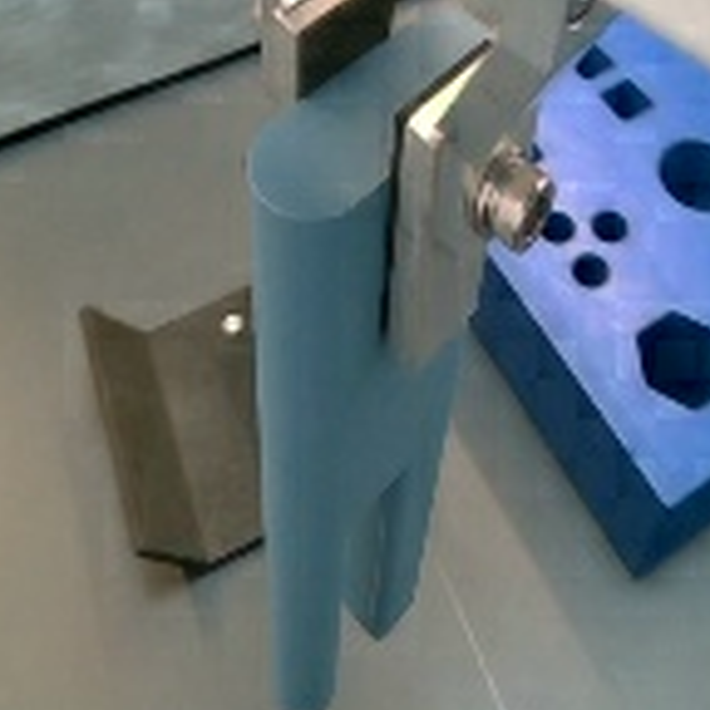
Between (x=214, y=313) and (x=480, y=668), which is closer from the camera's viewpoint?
(x=480, y=668)

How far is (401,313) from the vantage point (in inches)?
5.15

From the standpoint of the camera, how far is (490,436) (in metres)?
0.398

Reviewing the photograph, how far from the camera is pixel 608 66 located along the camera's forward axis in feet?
1.528

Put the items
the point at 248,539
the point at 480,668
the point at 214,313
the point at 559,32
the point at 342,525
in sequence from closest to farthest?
the point at 559,32
the point at 342,525
the point at 480,668
the point at 248,539
the point at 214,313

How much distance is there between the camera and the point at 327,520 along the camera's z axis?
164mm

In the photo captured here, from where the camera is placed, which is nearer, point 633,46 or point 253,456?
point 253,456

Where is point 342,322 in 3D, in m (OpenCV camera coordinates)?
(-0.002, -0.004, 0.131)

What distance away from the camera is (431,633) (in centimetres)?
34.7

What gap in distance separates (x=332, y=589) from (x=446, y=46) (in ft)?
0.324

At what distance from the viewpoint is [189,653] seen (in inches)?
13.56

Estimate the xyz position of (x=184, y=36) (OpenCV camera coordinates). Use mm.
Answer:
(-119, -166, 545)

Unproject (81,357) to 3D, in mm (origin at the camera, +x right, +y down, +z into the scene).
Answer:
(-155, 1, 431)

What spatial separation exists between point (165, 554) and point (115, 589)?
4.0 centimetres

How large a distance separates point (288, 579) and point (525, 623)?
0.198 meters

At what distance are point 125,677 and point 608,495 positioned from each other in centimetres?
22.9

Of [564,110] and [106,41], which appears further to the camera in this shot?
[106,41]

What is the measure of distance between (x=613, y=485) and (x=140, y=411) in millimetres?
229

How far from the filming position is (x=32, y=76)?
1.708 feet

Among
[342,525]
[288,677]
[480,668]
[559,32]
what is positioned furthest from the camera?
[480,668]

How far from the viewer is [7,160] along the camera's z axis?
517 mm

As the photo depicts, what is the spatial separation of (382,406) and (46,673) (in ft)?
0.845

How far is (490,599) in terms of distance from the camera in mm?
354
